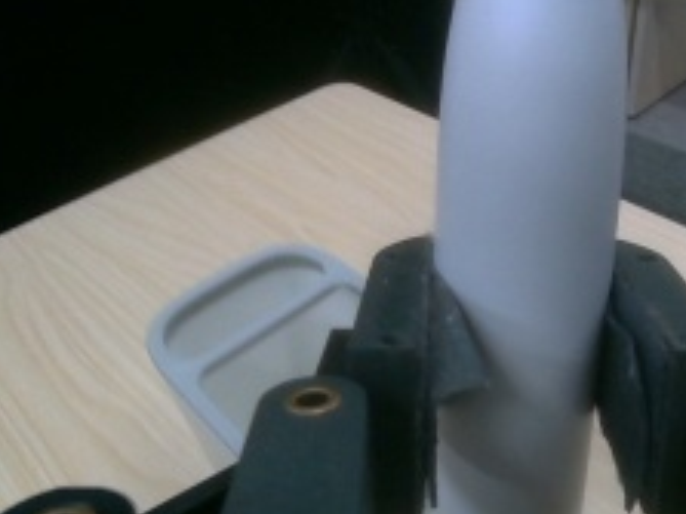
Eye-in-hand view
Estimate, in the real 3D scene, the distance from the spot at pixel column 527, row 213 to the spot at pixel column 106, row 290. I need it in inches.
Roughly 16.5 in
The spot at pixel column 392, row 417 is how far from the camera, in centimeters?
Roughly 7.4 cm
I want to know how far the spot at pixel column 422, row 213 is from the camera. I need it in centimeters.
Roughly 47.8 cm
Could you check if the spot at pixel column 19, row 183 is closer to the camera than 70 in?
Yes
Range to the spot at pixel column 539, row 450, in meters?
Roughly 0.091 m
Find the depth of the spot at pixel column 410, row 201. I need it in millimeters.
Roughly 490 mm
